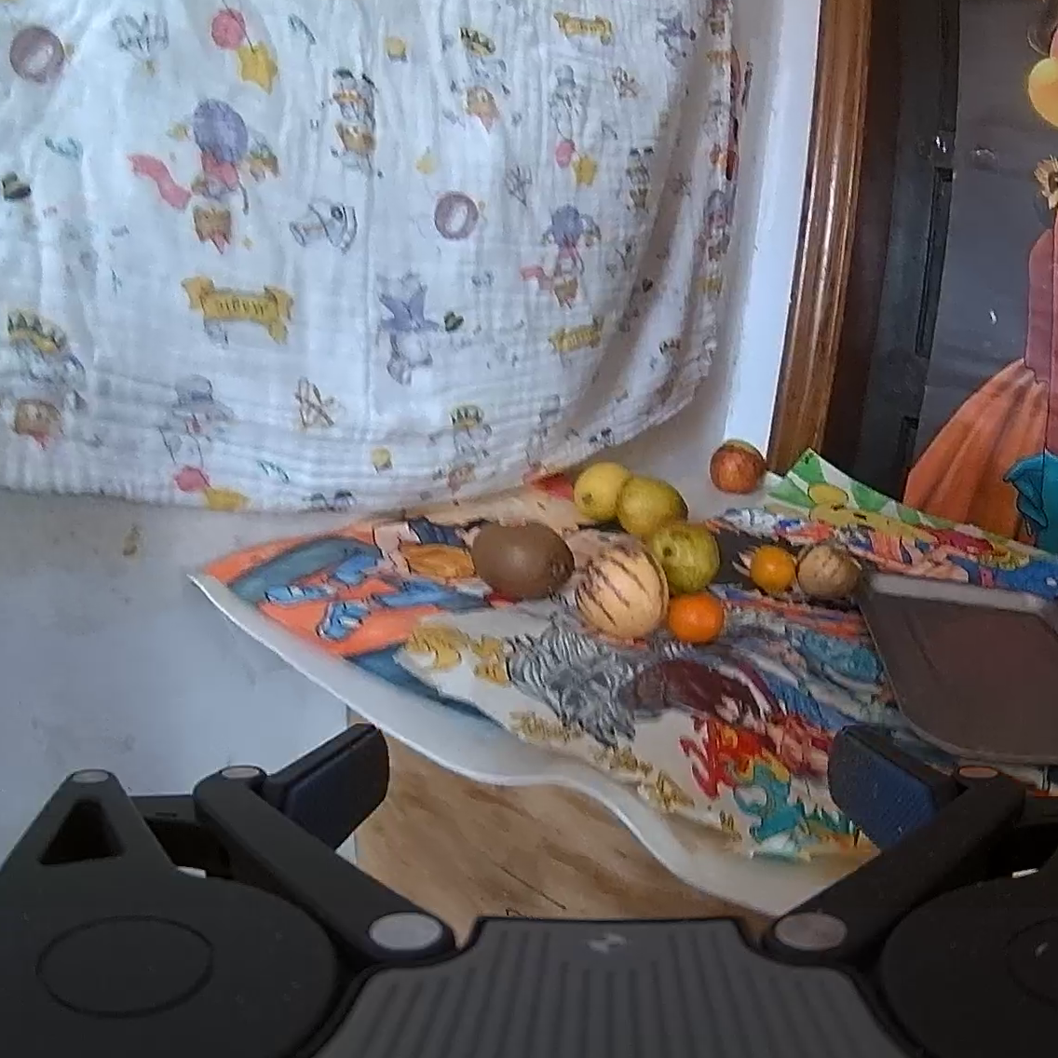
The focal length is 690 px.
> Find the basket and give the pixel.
No basket in view, so I can't say.
> Where in the image do you see a colourful cartoon cloth, and how far from the camera (in centimeters)?
column 603, row 680, 32.7 centimeters
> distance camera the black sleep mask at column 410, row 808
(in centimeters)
There isn't a black sleep mask in this view.
> Is there a grey metal tray in this image? True or false?
true
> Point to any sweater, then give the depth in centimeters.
No sweater in view, so I can't say.
